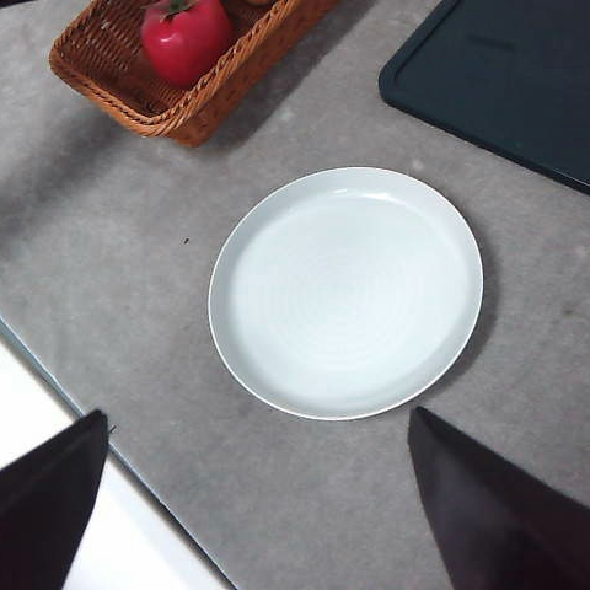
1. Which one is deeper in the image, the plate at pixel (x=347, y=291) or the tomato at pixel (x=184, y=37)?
the tomato
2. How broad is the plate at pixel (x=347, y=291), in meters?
0.184 m
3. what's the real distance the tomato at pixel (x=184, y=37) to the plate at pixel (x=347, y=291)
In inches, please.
9.7 in
